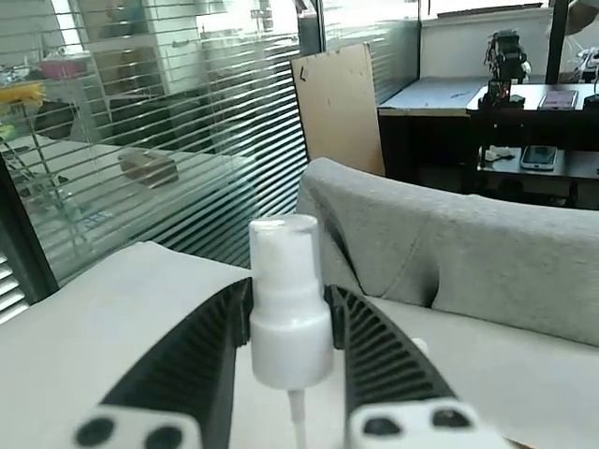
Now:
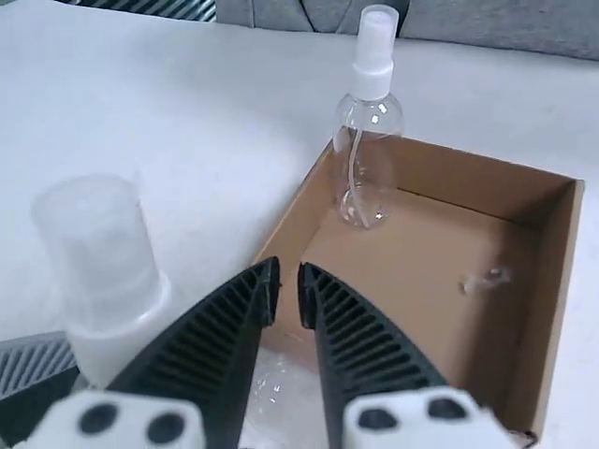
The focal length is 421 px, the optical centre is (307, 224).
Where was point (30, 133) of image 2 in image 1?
[141, 342]
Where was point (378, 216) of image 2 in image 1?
out of view
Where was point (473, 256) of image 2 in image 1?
out of view
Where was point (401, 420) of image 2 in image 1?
on the gripper
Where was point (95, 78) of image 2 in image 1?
[194, 295]
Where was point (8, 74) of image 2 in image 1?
[127, 286]
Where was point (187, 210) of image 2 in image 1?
[262, 427]
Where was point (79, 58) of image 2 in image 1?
[182, 276]
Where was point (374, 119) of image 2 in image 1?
hidden
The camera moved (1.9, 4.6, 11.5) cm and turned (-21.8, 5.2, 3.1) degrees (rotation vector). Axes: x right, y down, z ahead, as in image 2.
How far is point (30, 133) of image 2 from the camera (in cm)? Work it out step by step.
Match in image 1: (141, 342)
Lens distortion: small
With the camera's turn undone = (141, 342) rotated by (21.8, -5.2, -3.1) degrees = (104, 190)
Shift in x = 104 − 30 = 74 px
Pixels from centre = 104 − 307 = -203 px
Depth = (focal length × move right − pixels from centre × move ahead) / shift = (421 × 1.9 − (-203) × 11.5) / 74 = (799.9 − (-2334.5)) / 74 = 3134.4 / 74 = 42.4 cm
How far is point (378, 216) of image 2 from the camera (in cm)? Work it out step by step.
Match in image 1: out of view, so can't triangulate
Estimated depth ≈ 29.4 cm
